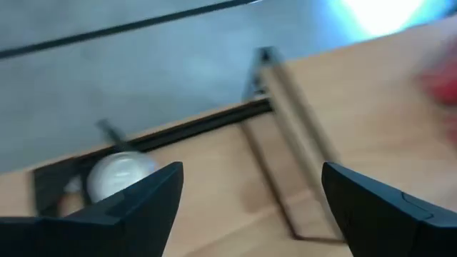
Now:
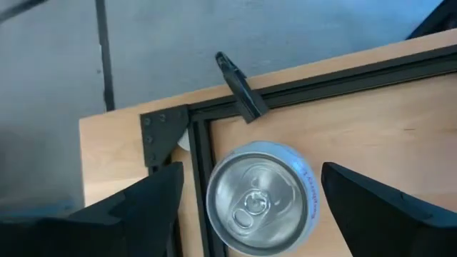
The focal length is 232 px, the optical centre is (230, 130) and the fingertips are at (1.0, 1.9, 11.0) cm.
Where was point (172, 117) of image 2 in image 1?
[59, 169]
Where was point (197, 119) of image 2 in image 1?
[83, 167]
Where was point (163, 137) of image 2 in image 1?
[51, 185]
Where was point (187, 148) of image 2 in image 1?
[74, 191]
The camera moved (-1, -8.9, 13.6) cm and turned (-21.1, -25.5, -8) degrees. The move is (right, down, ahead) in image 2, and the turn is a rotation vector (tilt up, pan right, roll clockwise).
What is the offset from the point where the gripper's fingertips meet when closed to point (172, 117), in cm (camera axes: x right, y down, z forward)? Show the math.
Match in image 1: (59, 169)
Lens distortion: small
Corrected for the turn = (59, 169) rotated by (21.1, 25.5, 8) degrees = (186, 68)
Disparity in y = 68 - 117 = -49 px
Pixels from centre = 68 - 130 = -62 px
Depth = (focal length * move down - pixels from centre * move ahead) / disparity = (232 * (-8.9) - (-62) * 13.6) / (-49) = (-2064.8 - (-843.2)) / (-49) = -1221.6 / (-49) = 24.9 cm
Right of the camera = (x - centre x) * depth / focal length = (172 - 230) * 24.9 / 232 = -6.2 cm
Down from the camera = (y - centre y) * depth / focal length = (117 - 130) * 24.9 / 232 = -1.4 cm
From the fingertips = (right, down, depth) - fingertips = (-6.2, -1.4, 24.9) - (1.0, 1.9, 11.0) = (-7.2, -3.3, 13.9) cm
Between the fingers? no
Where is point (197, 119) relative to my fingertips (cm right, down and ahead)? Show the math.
Match in image 1: (83, 167)
Lens distortion: small
Corrected for the turn = (83, 167) rotated by (21.1, 25.5, 8) degrees = (204, 69)
Disparity in y = 69 - 119 = -50 px
Pixels from centre = 69 - 130 = -61 px
Depth = (focal length * move down - pixels from centre * move ahead) / disparity = (232 * (-8.9) - (-61) * 13.6) / (-50) = (-2064.8 - (-829.6)) / (-50) = -1235.2 / (-50) = 24.7 cm
Right of the camera = (x - centre x) * depth / focal length = (197 - 230) * 24.7 / 232 = -3.5 cm
Down from the camera = (y - centre y) * depth / focal length = (119 - 130) * 24.7 / 232 = -1.2 cm
From the fingertips = (right, down, depth) - fingertips = (-3.5, -1.2, 24.7) - (1.0, 1.9, 11.0) = (-4.5, -3.1, 13.7) cm
Between the fingers? no
